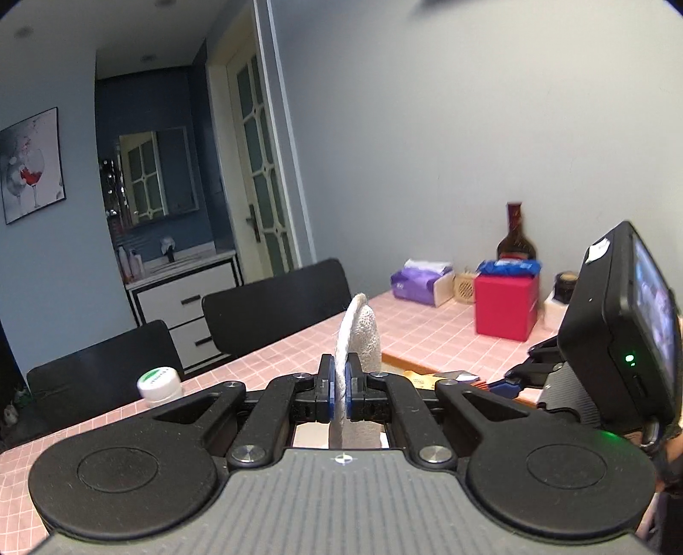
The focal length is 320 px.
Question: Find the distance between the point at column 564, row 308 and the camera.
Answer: 20.0 in

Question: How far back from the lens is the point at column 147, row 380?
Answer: 7.0 in

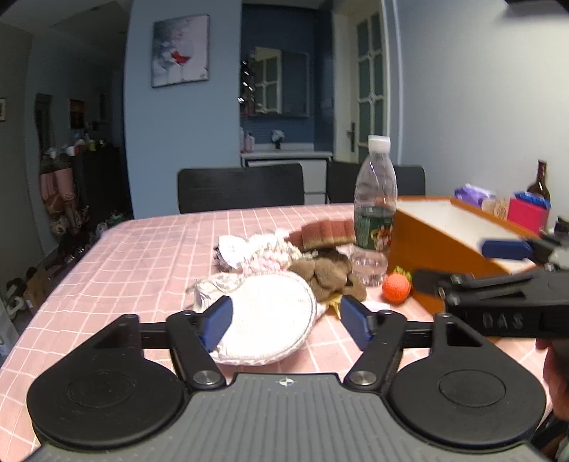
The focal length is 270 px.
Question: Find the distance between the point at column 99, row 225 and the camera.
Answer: 100.7 in

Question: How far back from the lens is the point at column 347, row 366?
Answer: 9.9 in

